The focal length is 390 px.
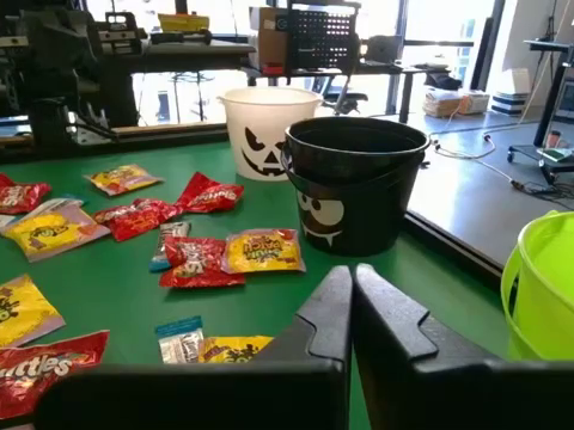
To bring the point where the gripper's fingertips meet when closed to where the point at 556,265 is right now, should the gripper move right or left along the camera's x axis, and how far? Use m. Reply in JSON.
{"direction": "right", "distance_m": 0.156}

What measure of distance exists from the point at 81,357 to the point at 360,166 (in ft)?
0.842

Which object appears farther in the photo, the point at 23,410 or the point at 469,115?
the point at 469,115

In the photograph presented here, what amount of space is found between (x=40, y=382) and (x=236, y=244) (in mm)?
199

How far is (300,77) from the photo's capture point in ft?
7.497

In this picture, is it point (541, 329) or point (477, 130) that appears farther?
point (477, 130)

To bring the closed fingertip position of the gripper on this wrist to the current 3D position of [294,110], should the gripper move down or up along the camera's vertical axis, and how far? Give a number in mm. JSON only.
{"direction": "up", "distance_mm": 162}

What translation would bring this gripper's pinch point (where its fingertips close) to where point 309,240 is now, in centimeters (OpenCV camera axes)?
(0.5, 0.9, 31.1)

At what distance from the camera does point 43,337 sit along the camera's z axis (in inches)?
11.83

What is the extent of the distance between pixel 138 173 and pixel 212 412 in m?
0.599

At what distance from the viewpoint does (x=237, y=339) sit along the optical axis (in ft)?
0.926

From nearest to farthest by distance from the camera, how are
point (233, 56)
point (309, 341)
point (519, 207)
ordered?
point (309, 341) → point (233, 56) → point (519, 207)

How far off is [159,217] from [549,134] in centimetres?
399.0

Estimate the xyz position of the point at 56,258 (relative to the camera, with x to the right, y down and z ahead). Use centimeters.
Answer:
(-22.3, 4.2, 39.5)

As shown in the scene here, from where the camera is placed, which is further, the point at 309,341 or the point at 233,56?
the point at 233,56

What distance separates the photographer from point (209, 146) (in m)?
0.748

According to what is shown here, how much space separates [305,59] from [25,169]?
1894 mm

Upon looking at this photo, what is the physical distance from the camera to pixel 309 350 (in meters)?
0.061

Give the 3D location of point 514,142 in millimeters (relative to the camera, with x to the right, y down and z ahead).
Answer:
(2373, -755, 3871)

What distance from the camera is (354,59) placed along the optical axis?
2.394m

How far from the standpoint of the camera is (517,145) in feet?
12.444

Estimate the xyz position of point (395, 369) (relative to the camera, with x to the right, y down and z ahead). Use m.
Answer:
(0.018, 0.026, 0.065)

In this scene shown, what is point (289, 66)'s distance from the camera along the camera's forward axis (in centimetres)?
222.8

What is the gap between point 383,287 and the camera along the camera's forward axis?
0.286 feet

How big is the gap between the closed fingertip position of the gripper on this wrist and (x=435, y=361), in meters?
0.052

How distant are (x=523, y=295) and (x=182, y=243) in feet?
1.004

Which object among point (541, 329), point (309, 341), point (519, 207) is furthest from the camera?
point (519, 207)
